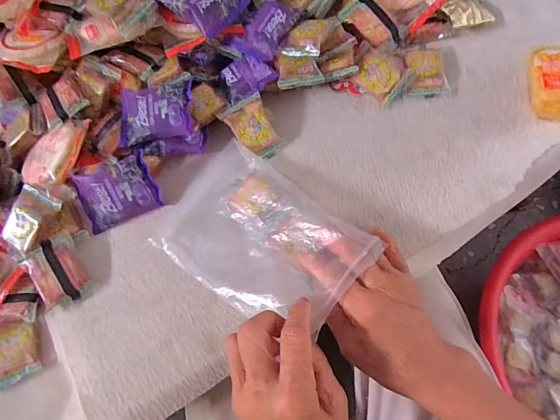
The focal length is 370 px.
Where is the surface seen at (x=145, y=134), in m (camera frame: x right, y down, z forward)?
(-0.141, -0.078, 0.385)

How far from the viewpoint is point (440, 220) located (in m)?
0.354

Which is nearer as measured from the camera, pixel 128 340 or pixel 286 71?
pixel 128 340

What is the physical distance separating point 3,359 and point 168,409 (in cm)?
17.2

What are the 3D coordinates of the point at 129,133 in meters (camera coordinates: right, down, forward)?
(-0.159, -0.080, 0.388)

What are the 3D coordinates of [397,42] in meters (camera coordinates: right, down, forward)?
(0.137, -0.195, 0.429)

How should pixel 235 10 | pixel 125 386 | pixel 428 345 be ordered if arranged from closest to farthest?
pixel 428 345 → pixel 125 386 → pixel 235 10

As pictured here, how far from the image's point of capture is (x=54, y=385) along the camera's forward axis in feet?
1.127

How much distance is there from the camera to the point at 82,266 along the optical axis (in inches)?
14.39

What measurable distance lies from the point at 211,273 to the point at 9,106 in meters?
0.297

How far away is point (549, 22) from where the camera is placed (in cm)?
43.9

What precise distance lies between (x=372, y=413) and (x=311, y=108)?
1.132 ft

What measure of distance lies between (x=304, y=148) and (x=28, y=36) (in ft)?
1.022

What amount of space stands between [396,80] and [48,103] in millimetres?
378

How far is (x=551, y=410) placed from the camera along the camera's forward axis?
0.589m

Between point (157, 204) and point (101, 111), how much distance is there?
0.411 feet

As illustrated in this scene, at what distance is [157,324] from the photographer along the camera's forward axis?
34.2 cm

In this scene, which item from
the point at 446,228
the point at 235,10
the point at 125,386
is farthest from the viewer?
the point at 235,10

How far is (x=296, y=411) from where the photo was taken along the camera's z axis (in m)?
0.230

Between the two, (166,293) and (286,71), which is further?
(286,71)

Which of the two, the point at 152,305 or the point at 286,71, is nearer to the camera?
the point at 152,305

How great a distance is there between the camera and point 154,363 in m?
0.327

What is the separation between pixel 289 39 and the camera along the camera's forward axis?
15.89 inches
